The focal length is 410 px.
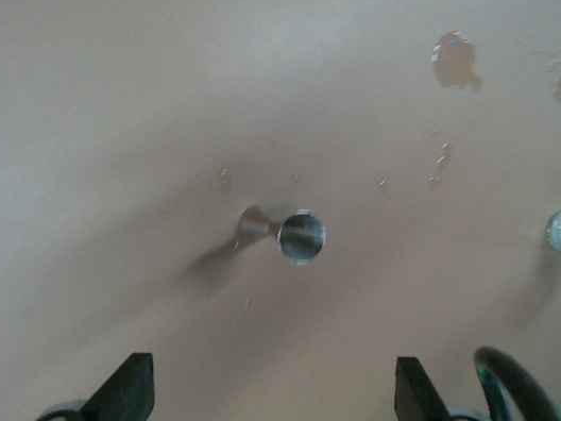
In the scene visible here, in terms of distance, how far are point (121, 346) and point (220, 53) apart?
32.7 centimetres

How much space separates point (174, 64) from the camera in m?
0.43

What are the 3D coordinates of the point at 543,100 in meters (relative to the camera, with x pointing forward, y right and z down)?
(0.688, 0.454, -0.190)

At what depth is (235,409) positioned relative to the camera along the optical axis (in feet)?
1.60

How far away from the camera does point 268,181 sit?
48.6 cm

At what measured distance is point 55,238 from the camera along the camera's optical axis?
40.0cm

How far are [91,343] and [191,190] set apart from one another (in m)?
0.18

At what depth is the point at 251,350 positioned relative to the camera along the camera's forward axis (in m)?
0.49

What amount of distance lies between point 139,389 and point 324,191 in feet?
1.32

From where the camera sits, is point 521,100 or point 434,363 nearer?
point 434,363

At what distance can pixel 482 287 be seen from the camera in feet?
2.16

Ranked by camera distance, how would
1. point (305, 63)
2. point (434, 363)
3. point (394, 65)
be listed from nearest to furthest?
1. point (305, 63)
2. point (394, 65)
3. point (434, 363)

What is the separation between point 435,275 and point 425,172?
0.16 meters

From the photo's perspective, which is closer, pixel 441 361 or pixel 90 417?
pixel 90 417

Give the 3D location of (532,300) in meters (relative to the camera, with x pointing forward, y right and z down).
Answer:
(0.717, 0.458, 0.163)

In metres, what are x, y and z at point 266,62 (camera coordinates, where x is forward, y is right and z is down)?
(0.475, -0.016, -0.169)

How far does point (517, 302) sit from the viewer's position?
2.295ft

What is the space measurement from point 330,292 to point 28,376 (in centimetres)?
34.0

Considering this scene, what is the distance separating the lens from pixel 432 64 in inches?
22.77

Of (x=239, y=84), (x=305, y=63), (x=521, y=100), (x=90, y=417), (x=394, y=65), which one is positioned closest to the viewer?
(x=90, y=417)

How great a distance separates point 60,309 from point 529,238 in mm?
718

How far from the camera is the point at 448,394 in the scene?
0.64 metres

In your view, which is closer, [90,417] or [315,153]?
[90,417]
